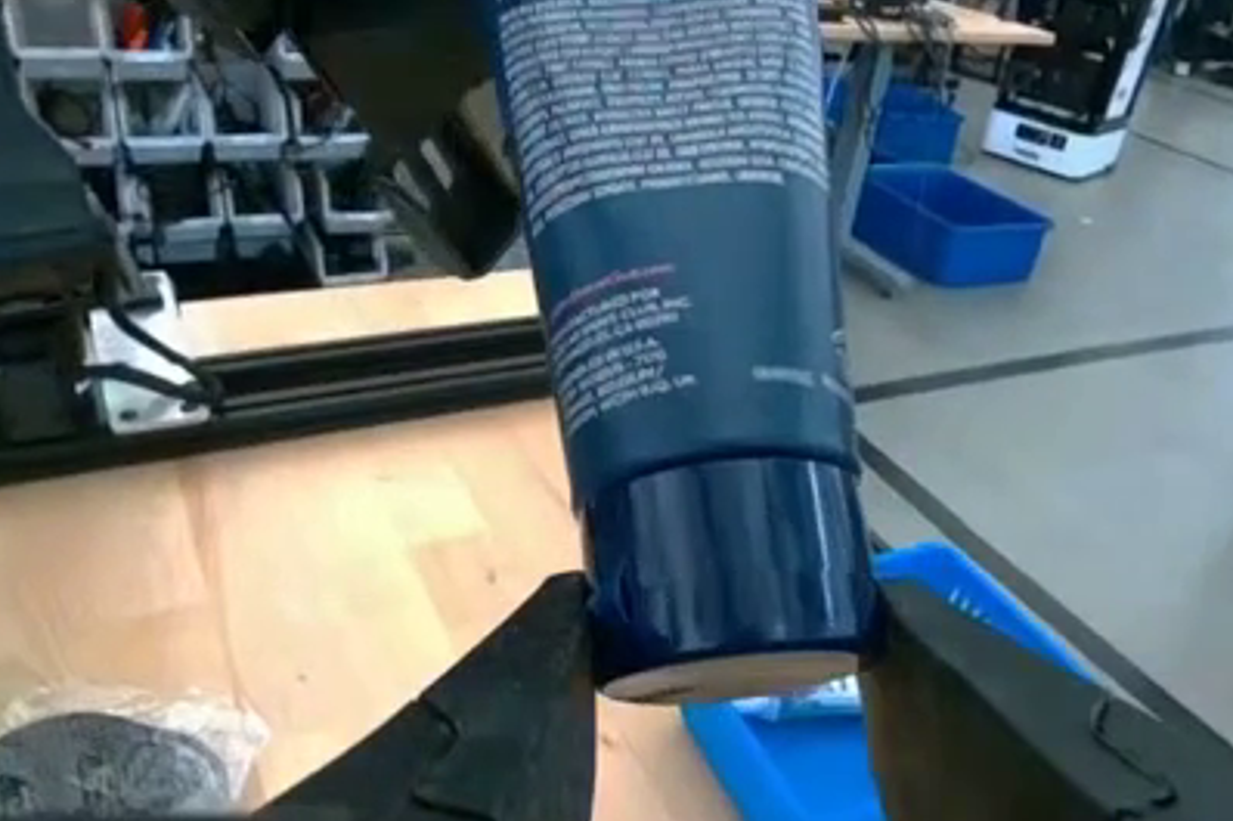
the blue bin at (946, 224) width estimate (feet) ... 1.9
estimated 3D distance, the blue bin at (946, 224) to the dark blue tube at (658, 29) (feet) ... 10.3
